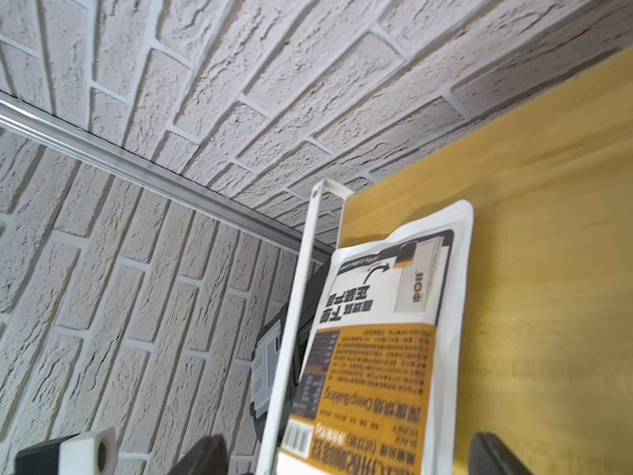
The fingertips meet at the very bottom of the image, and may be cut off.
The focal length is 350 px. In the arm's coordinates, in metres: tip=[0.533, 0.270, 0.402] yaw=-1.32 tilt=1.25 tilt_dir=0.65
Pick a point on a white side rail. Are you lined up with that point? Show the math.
White side rail: at (292, 329)
Where the gripper would land if it went straight down: (421, 465)
Offset right in the image ≈ -0.078 m
Offset up in the image ≈ 0.066 m
Image right, in the arm's axes = (cos(yaw), sin(yaw)) = (cos(-1.32), sin(-1.32)) = (0.248, -0.969)
Image up, in the arm's axes = (-sin(yaw), cos(yaw)) = (0.969, 0.248)
Move = offset right × image right + offset up × image up = -0.078 × (0.248, -0.969) + 0.066 × (0.969, 0.248) = (0.045, 0.092) m
Target = tip + move = (0.533, 0.270) + (0.045, 0.092) = (0.578, 0.362) m
Distance to move = √(0.045² + 0.092²) = 0.102 m
Lined up (within 0.02 m)? 0.102 ≥ 0.02, so no
